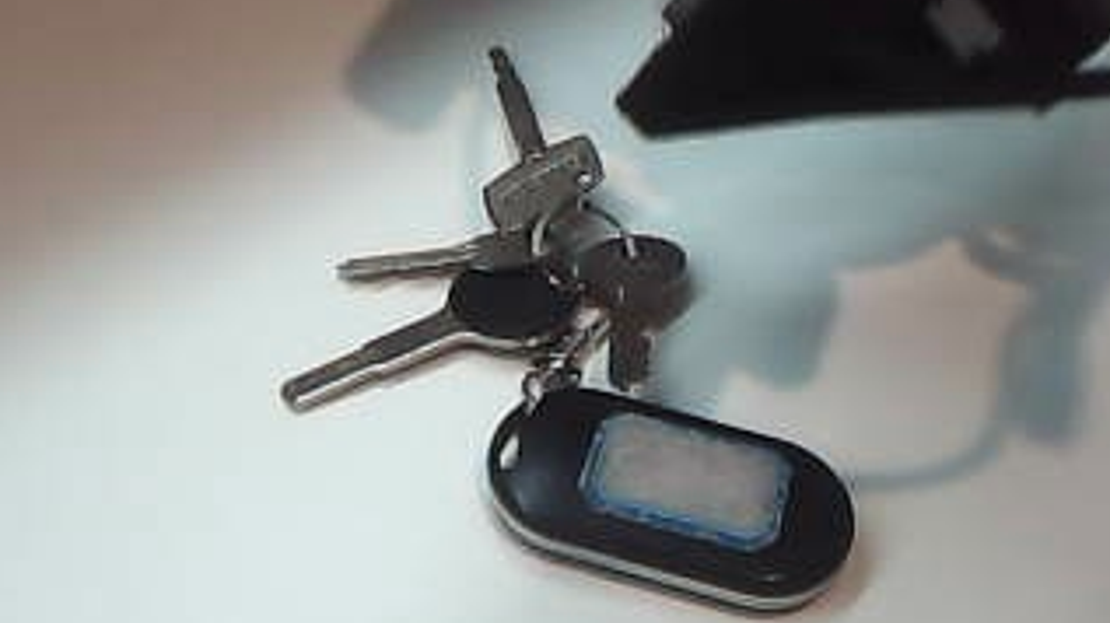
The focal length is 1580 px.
- the fob long side: 2.7 inches
- the fob depth value: 11.5 inches
